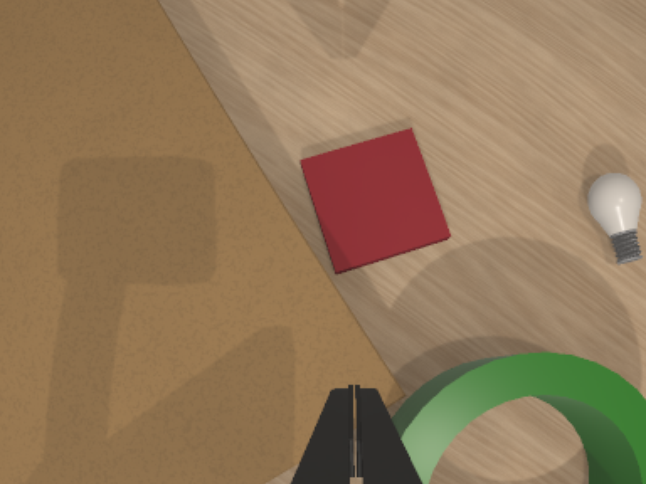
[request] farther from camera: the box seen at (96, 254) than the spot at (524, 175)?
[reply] no
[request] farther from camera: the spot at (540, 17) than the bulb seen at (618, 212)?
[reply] yes
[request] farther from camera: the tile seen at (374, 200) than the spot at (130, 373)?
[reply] yes
